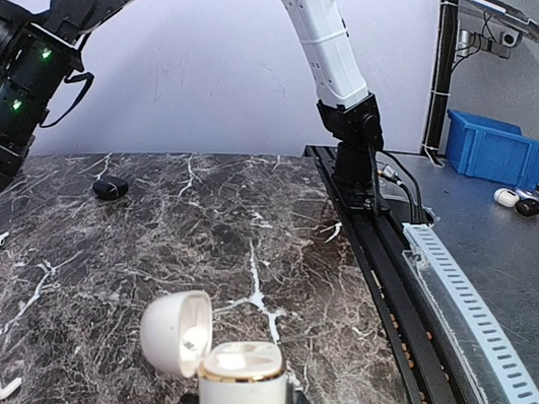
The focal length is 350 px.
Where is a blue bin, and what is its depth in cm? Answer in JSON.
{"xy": [488, 149], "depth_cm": 56.9}
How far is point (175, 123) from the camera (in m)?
0.722
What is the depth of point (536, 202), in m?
0.462
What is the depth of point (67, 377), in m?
0.224
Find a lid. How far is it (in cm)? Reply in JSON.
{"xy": [177, 322], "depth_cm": 8.1}
